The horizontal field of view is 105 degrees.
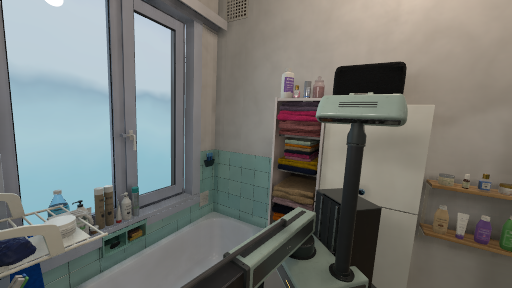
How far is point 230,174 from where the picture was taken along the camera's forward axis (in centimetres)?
208.4

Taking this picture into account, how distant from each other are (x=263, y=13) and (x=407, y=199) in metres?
1.775

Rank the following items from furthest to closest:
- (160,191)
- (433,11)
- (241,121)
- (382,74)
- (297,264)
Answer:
(241,121), (160,191), (433,11), (382,74), (297,264)

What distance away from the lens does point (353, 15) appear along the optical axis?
56.23 inches

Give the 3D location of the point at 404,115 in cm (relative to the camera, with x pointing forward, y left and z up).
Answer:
(55.2, -41.2, 7.9)

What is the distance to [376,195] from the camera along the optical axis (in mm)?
1116

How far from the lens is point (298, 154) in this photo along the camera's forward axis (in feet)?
4.405

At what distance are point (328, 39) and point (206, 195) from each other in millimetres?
1820

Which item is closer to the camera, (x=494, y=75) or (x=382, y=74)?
(x=382, y=74)

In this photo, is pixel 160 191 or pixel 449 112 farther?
pixel 160 191

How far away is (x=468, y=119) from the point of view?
3.880 feet

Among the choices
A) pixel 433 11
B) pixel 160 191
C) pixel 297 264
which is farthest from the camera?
pixel 160 191

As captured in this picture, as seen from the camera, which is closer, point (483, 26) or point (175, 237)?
point (483, 26)

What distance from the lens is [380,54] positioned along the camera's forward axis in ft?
4.490

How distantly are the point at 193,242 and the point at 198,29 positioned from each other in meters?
1.972

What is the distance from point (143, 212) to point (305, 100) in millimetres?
1461

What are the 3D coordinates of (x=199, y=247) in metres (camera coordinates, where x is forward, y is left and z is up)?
(1.959, 0.556, -1.019)

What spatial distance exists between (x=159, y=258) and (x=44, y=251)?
107.4 centimetres

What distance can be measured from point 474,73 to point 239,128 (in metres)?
1.678

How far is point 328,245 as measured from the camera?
2.988ft

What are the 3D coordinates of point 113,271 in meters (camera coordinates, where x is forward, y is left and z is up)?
(1.321, 0.946, -0.847)

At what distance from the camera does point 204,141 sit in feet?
6.637

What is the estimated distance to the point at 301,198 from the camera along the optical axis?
131.3 cm
